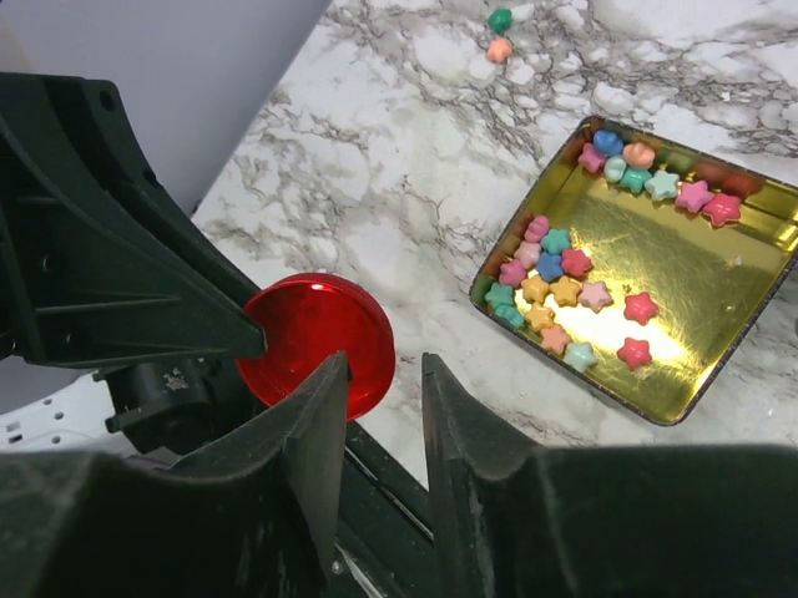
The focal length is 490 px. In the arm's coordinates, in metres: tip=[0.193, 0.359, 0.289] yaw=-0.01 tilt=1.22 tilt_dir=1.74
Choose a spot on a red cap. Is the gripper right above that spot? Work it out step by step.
Red cap: pixel (314, 317)
Going straight down, the gripper lands at: (549, 419)
Offset right in the image ≈ -0.042 m
Offset up in the image ≈ 0.027 m
Image right, in the arm's axes = (cos(yaw), sin(yaw)) = (cos(-0.01), sin(-0.01)) = (1.000, -0.010)
Image up, in the arm's axes = (-sin(yaw), cos(yaw)) = (0.010, 1.000)
Move = offset right · image right + offset up · image up = -0.042 · (1.000, -0.010) + 0.027 · (0.010, 1.000) = (-0.042, 0.027) m
Goal = tip + move = (0.193, 0.359) + (-0.042, 0.027) = (0.151, 0.386) m
Distance to move = √((-0.042)² + 0.027²) = 0.050 m
Lined up (within 0.02 m)? 0.050 ≥ 0.02, so no
